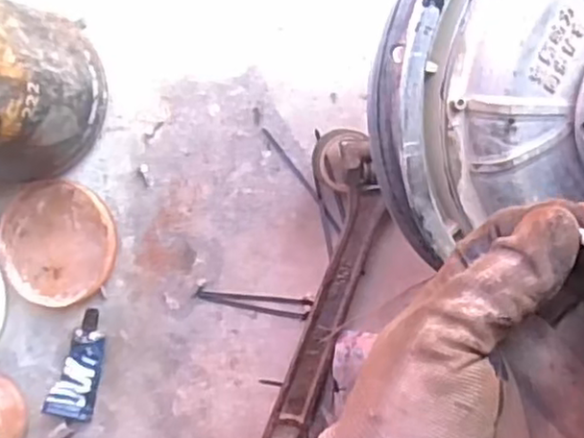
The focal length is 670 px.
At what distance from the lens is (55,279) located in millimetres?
589

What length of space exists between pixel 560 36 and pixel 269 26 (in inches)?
10.37

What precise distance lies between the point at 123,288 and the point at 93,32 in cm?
20.8

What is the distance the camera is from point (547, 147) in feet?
1.073

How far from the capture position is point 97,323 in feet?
1.892

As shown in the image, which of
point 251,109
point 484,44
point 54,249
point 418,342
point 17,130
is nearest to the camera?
point 418,342

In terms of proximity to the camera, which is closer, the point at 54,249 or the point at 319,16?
the point at 319,16

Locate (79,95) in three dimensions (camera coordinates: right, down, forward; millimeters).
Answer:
(-153, -92, 513)

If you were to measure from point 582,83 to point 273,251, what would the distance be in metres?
0.290

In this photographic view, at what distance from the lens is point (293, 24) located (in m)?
0.514

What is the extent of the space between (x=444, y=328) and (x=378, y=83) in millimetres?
168

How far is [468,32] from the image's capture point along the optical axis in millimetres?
312

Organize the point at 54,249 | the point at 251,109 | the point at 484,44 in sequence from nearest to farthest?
the point at 484,44 → the point at 251,109 → the point at 54,249

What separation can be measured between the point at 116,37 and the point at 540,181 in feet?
1.202

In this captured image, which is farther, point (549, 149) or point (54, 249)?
point (54, 249)

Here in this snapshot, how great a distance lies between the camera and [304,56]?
1.690 feet

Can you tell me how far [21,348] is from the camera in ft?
1.986

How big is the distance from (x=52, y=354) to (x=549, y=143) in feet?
1.476

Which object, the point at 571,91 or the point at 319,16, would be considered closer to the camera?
the point at 571,91

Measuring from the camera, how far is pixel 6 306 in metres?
0.607

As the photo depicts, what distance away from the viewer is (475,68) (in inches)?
12.39

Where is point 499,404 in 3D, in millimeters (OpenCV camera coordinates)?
(71, 63, 225)

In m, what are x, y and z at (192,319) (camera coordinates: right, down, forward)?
(-0.077, 0.079, 0.564)
